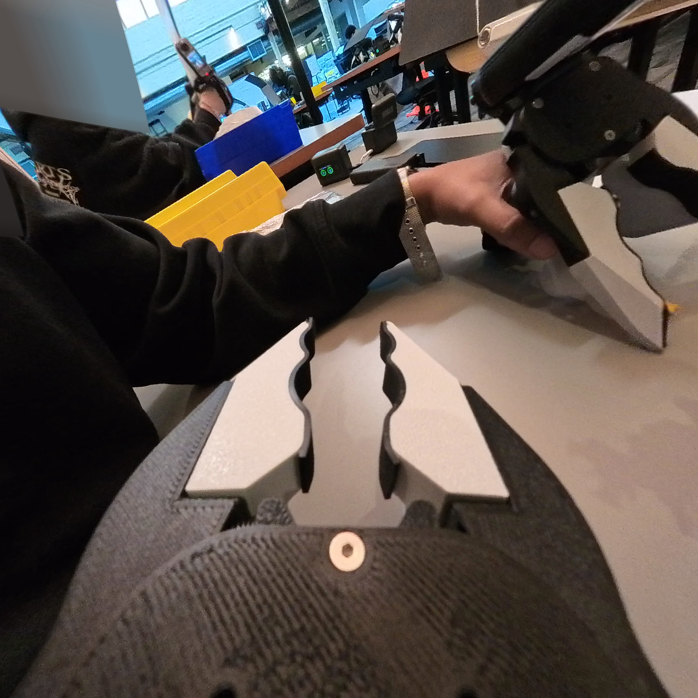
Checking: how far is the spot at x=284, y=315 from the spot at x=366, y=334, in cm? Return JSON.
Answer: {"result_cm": 7.9}
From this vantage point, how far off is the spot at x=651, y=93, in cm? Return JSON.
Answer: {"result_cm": 16.5}
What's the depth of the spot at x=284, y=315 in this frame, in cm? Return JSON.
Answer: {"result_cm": 27.5}
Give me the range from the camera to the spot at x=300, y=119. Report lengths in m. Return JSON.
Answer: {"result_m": 3.614}
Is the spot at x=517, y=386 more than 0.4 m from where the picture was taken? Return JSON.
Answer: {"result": false}
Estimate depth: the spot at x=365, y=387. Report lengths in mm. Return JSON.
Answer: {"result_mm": 226}
